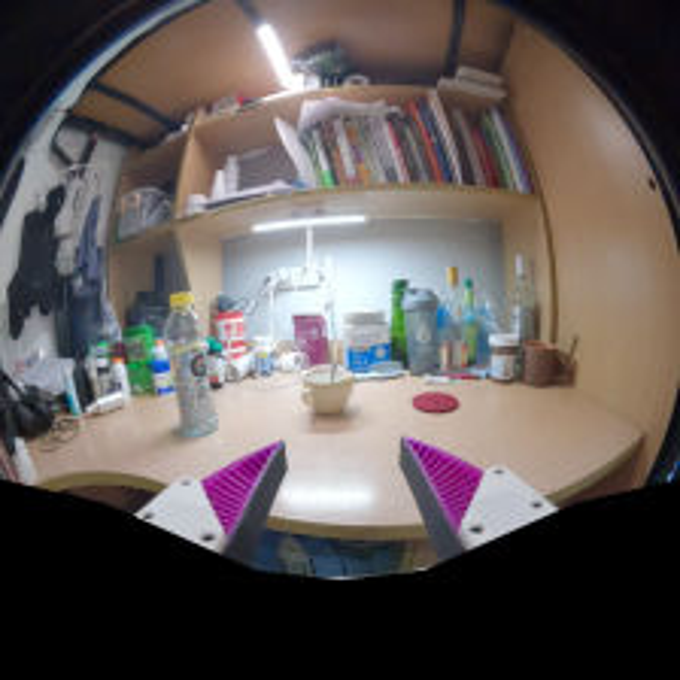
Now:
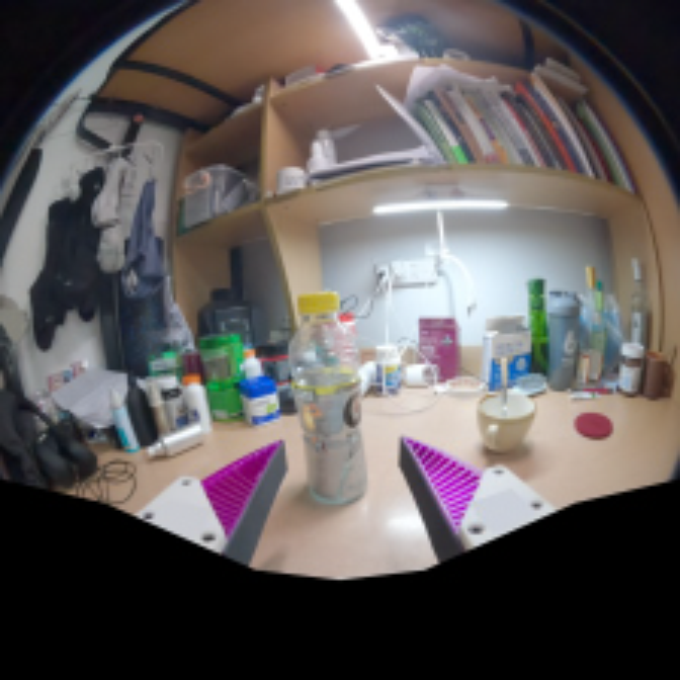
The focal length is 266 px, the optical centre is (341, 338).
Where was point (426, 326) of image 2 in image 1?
[298, 321]
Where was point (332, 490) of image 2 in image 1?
[190, 424]
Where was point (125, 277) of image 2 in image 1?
[74, 280]
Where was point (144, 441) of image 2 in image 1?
[84, 403]
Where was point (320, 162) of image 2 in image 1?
[219, 189]
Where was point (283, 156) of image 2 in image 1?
[198, 179]
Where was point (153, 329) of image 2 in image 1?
[92, 323]
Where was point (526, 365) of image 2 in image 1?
[386, 354]
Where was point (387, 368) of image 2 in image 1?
[260, 354]
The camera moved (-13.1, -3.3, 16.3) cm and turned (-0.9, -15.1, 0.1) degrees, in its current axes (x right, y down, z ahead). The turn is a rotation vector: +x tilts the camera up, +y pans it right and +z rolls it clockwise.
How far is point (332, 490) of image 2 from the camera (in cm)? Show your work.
Same point in image 1: (190, 424)
Lens distortion: too large to triangulate
Estimated depth ≈ 25.5 cm
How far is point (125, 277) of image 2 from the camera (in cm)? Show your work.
Same point in image 1: (74, 280)
Lens distortion: too large to triangulate
Estimated depth ≈ 46.9 cm
